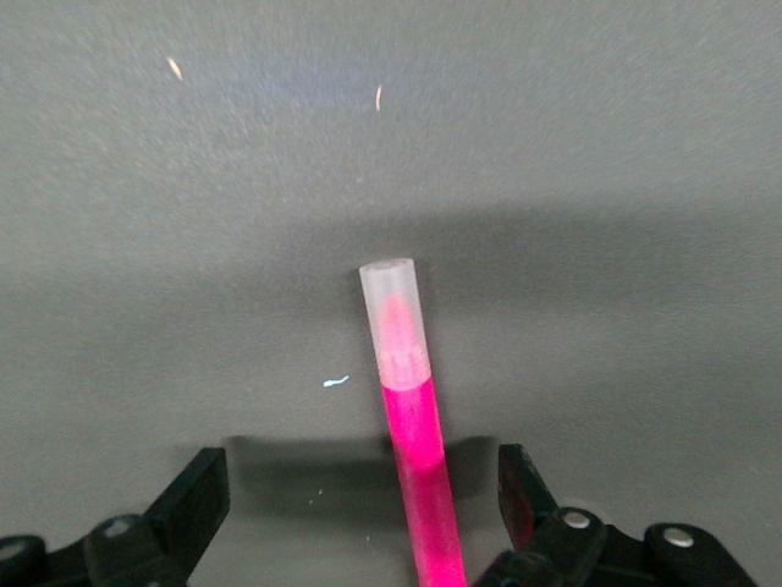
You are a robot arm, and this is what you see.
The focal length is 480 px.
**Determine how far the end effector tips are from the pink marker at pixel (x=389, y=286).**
It measures 7.3 centimeters.

